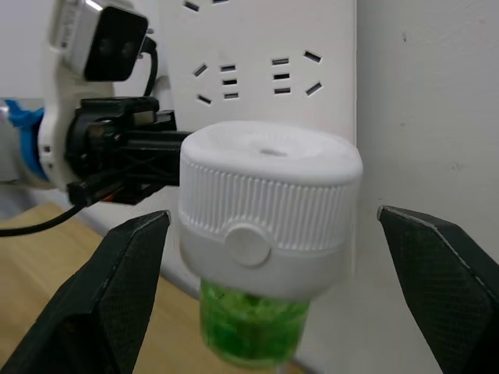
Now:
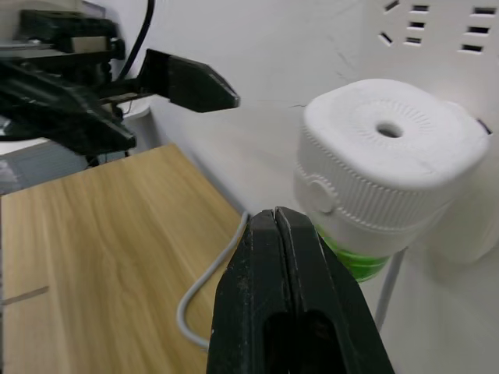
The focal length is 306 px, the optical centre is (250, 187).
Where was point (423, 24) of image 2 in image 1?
[235, 80]
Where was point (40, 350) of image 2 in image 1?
out of view
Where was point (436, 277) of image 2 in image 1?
hidden
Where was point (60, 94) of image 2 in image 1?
moved
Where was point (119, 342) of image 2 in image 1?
out of view
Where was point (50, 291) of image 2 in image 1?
out of view
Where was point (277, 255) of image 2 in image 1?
on the gripper
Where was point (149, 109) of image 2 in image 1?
hidden
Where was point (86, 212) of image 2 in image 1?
out of view
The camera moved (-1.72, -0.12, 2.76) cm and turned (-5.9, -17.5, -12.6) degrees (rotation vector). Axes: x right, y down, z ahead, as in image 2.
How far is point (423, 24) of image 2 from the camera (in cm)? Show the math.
Same point in image 1: (235, 80)
Lens distortion: small
Without the rotation = (235, 80) rotated by (5.9, 17.5, 12.6) degrees = (361, 47)
Shift in x = 361 − 423 = -62 px
Pixels from centre = 361 − 250 = 111 px
Depth = (focal length × move right − pixels from centre × move ahead) ÷ shift = (306 × (-1.72) − 111 × 2.76) ÷ (-62) = (-526.32 − 306.36) ÷ (-62) = -832.68 ÷ (-62) = 13.4 cm
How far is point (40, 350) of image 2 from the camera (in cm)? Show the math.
Same point in image 1: out of view, so can't triangulate
Depth by eye ≈ 29.9 cm
